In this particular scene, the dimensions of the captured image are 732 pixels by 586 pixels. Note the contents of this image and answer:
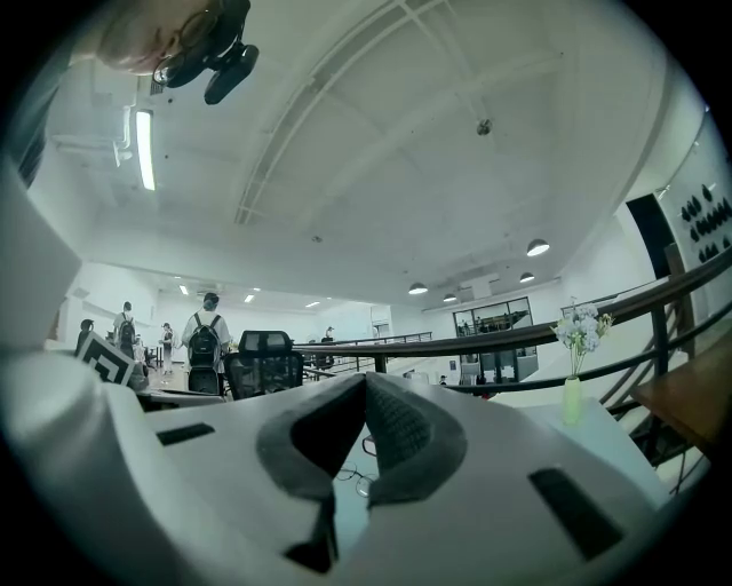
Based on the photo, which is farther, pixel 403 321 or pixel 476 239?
pixel 403 321

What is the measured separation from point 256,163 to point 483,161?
11.454ft

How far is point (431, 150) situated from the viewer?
6.898ft

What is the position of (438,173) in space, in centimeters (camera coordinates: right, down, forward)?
(124.5, -199.0, 248.6)

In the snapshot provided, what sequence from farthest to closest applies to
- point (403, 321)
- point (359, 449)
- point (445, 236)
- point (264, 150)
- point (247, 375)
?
point (403, 321), point (445, 236), point (264, 150), point (247, 375), point (359, 449)

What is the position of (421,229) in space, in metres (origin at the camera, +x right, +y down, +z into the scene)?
(1.331, -1.442, 3.881)

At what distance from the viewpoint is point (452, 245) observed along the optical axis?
4464 mm

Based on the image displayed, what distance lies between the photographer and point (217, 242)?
2.597 metres

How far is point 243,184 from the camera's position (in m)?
2.086

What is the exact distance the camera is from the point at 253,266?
10.005 feet

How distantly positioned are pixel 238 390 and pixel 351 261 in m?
4.164

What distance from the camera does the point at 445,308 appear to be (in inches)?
248.04

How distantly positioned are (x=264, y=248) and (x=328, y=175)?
1.961m

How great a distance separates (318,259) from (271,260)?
1.113 m

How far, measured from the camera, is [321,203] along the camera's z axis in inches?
115.52

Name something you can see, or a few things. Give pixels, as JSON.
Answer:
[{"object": "glasses", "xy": [357, 480]}]

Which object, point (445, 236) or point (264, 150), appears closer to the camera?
point (264, 150)

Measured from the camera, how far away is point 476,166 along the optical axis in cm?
226.0
